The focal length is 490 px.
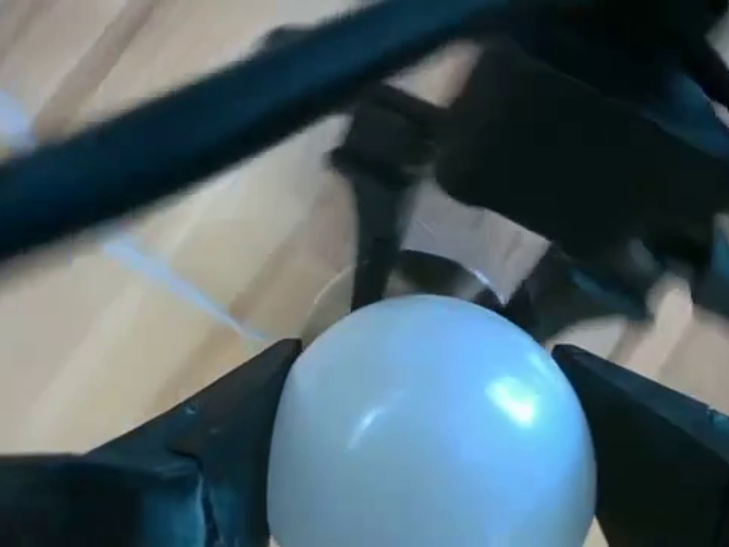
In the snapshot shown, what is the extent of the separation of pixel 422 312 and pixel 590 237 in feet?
0.143

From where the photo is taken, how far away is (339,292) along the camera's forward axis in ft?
0.711

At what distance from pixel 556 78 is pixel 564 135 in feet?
0.037

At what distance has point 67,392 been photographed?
0.705 feet

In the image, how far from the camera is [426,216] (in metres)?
0.237

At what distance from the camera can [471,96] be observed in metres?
0.093

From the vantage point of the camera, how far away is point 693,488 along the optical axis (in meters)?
0.062

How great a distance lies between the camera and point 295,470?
79 millimetres

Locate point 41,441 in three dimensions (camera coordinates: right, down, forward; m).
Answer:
(-0.141, 0.073, 0.212)

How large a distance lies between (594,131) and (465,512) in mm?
72

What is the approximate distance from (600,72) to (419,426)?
0.072m

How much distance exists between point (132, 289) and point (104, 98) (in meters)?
0.090

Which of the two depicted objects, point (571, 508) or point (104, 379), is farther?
point (104, 379)

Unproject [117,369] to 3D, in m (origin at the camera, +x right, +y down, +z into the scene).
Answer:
(-0.110, 0.043, 0.218)

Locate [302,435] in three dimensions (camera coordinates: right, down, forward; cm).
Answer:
(-1.0, 2.7, 8.0)

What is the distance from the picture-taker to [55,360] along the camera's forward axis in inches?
8.49

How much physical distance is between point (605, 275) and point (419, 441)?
11.2cm

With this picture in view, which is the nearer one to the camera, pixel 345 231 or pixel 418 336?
pixel 418 336

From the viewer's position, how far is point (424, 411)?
0.254 ft

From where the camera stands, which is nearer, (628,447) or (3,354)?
(628,447)

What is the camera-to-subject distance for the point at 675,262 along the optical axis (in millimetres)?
152
